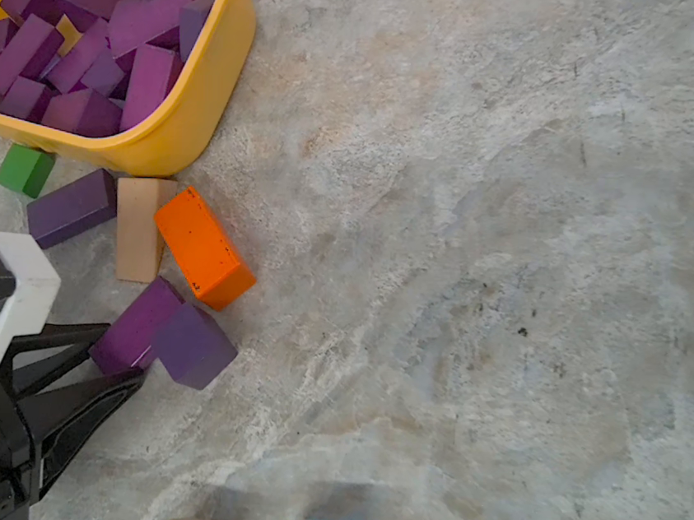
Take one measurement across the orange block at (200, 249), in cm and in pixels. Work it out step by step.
Physical size ≈ 6.9 cm
Opposite edges: (168, 201), (234, 300)
Size in pixels = √((234 − 168)² + (300 − 201)²) = 119 px
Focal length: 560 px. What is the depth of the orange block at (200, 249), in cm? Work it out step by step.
Depth = focal length × physical size ÷ size in pixels = 560 × 6.9 ÷ 119 = 32.5 cm
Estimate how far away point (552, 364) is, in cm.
27.9
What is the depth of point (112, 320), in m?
0.365
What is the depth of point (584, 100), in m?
0.317
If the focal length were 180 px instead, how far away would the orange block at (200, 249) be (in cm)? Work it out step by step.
Depth = focal length × physical size ÷ size in pixels = 180 × 6.9 ÷ 119 = 10.4 cm
